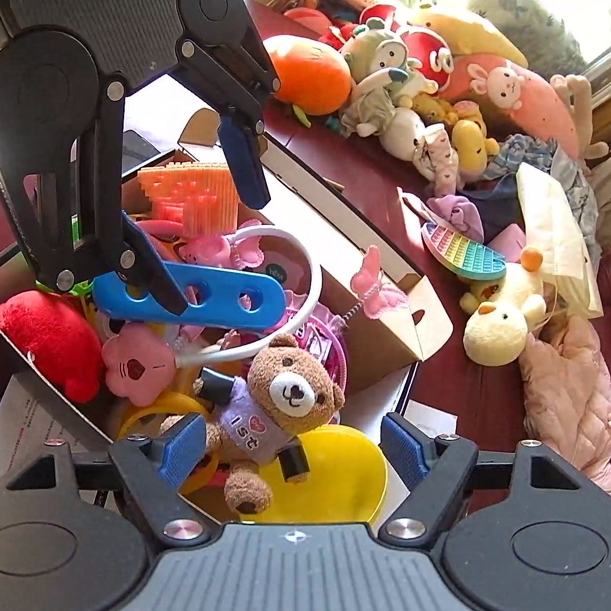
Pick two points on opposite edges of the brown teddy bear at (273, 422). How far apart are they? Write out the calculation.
Physical size ≈ 7.8 cm
Edge pixels: (249, 369), (300, 481)
Size in pixels = √((300 − 249)² + (481 − 369)²) = 123 px
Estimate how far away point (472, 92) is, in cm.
78.1
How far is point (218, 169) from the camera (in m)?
0.247
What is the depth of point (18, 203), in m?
0.084
